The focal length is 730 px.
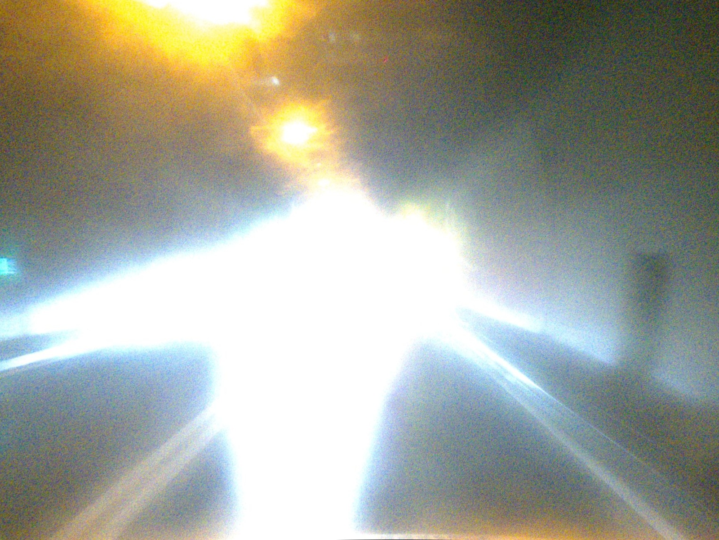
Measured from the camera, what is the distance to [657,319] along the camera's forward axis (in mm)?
9781

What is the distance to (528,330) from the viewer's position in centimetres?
1556

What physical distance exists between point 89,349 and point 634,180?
982 cm

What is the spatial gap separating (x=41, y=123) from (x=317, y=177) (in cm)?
1613

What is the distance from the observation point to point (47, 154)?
1507 centimetres

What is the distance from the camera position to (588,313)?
11895 mm

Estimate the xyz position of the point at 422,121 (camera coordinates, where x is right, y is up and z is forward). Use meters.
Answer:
(6.34, 14.28, 72.84)

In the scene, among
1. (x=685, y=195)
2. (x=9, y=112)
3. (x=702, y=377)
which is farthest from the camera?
(x=9, y=112)

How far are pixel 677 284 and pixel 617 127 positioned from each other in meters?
2.73

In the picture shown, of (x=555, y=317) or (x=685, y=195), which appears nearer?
(x=685, y=195)

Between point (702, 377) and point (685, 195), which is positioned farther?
point (685, 195)

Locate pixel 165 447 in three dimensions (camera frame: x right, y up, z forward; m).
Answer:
(-1.64, -1.44, 6.26)

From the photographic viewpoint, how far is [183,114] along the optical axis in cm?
1754

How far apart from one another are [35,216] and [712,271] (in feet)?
42.5

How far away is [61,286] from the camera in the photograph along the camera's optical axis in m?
16.0

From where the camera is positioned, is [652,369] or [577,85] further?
[577,85]

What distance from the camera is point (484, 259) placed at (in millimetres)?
73290

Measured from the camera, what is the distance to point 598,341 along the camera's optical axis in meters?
10.5

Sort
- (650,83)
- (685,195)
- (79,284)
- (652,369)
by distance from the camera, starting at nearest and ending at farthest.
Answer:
(685,195) → (650,83) → (652,369) → (79,284)

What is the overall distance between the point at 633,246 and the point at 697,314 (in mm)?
2380

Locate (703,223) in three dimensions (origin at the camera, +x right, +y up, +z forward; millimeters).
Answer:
(3724, 477, 7692)

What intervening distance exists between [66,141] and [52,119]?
89 centimetres

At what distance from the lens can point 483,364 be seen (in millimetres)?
11838
